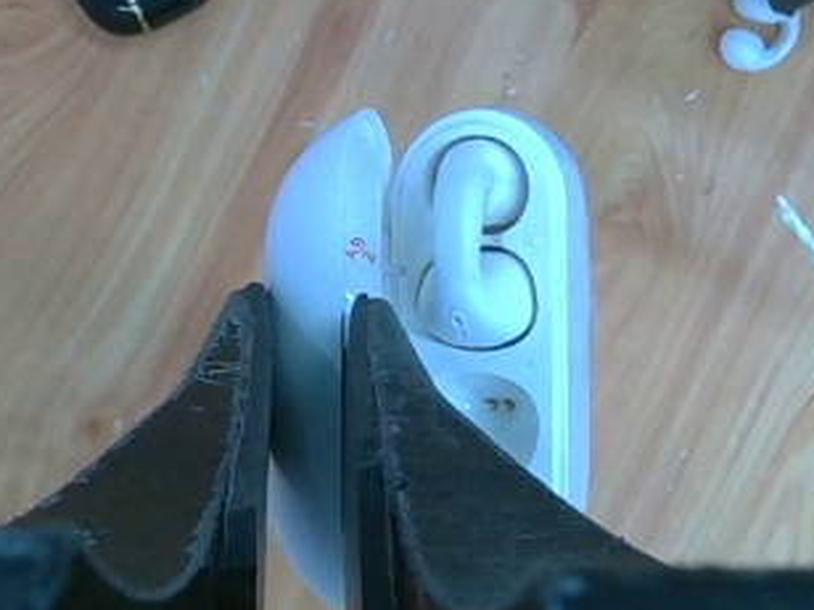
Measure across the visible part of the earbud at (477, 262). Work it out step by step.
Real span ≈ 2.7 cm
Edge pixels: (477, 138), (477, 347)
Span in the image = 347 − 138 = 209 px
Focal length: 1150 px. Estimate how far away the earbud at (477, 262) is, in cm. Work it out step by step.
Depth = focal length × real span / span in the image = 1150 × 2.7 / 209 = 14.9 cm
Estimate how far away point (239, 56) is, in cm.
34.5
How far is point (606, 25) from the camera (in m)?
0.35
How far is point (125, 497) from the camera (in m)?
0.08
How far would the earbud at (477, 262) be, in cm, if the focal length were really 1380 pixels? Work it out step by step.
Depth = focal length × real span / span in the image = 1380 × 2.7 / 209 = 17.8 cm
